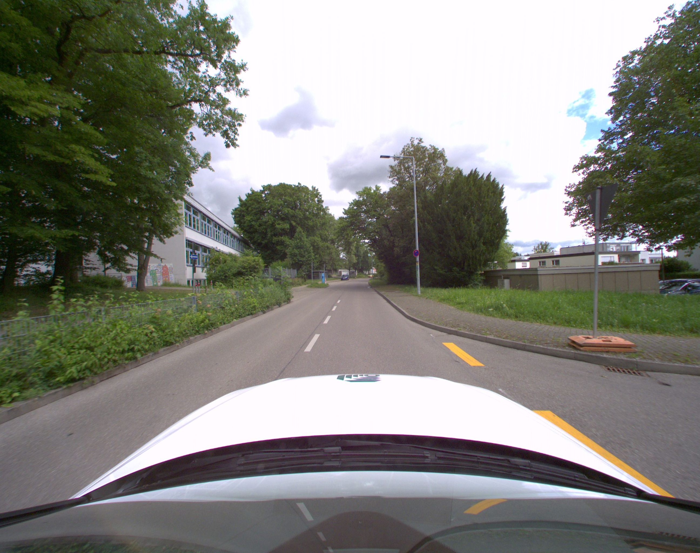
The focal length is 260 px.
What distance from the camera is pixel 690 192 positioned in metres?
8.29

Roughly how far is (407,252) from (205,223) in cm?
2482

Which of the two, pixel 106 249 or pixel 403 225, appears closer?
pixel 106 249

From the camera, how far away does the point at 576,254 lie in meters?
50.0

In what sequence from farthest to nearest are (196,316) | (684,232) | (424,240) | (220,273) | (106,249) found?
(220,273) → (424,240) → (106,249) → (684,232) → (196,316)

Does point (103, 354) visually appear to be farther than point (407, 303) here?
No

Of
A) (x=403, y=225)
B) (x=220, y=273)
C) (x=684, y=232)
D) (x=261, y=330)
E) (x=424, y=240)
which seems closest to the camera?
(x=261, y=330)

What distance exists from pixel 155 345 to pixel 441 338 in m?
6.20

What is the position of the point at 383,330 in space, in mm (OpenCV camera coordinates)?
(795, 1518, 7297)

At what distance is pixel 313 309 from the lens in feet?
39.3

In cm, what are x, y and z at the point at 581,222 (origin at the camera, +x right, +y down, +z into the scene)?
(2373, -537, 2738)

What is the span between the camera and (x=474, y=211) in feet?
54.1

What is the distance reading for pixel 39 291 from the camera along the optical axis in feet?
37.8

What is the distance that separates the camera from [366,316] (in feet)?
31.9

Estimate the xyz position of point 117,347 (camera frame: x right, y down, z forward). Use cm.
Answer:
(-373, 113, 412)

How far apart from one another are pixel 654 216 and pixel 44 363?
17.3 metres

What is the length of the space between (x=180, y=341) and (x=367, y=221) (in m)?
24.8

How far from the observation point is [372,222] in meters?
31.2

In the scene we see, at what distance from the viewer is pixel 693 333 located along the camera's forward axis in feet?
18.9

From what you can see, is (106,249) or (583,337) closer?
(583,337)

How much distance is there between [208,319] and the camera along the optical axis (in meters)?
6.82

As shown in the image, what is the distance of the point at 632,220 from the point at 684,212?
1.42 m

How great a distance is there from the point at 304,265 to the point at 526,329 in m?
35.2
